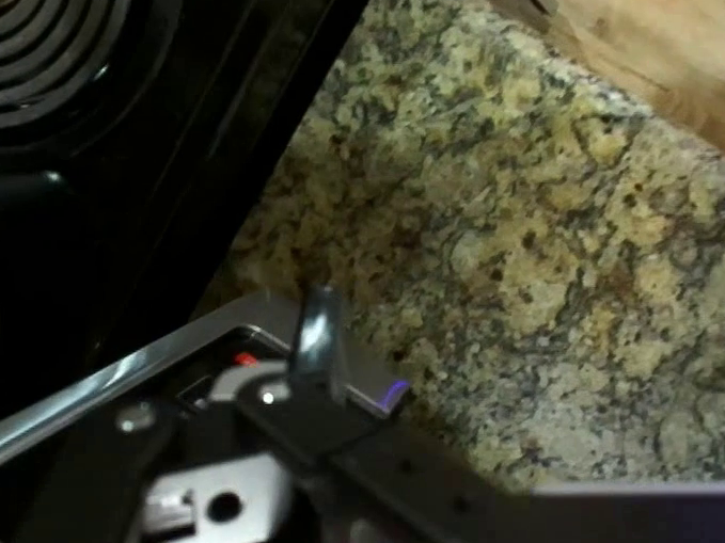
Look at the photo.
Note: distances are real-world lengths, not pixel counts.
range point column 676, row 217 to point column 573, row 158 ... 6.0 cm
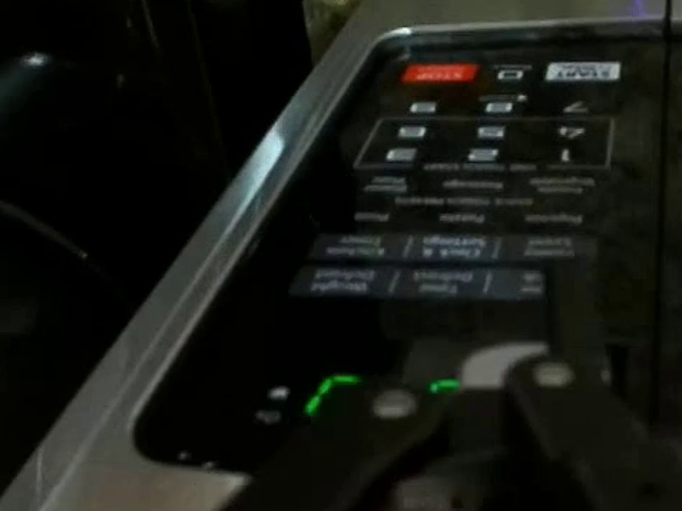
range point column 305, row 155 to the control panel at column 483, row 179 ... 4.5 cm
